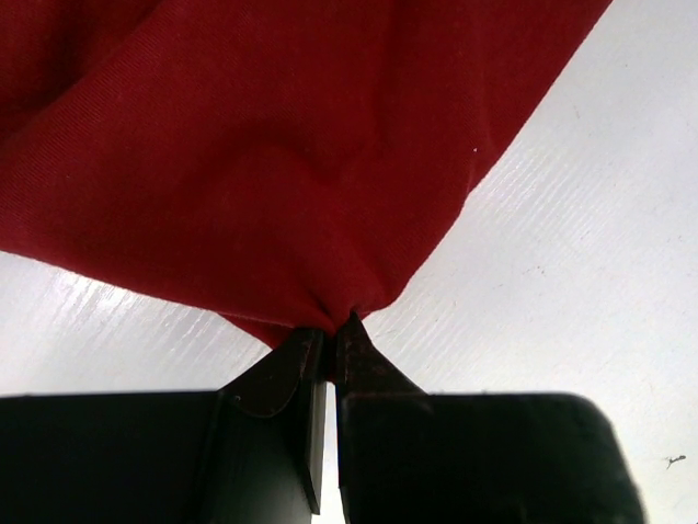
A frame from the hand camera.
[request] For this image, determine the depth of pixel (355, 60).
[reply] Roughly 12.8 cm.
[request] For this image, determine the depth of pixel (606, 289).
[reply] Roughly 19.2 cm.
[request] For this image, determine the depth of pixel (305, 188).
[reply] Roughly 13.3 cm.
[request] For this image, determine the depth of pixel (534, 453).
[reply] Roughly 3.1 cm.
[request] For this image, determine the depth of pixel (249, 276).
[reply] Roughly 13.5 cm.
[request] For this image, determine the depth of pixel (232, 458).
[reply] Roughly 4.5 cm.
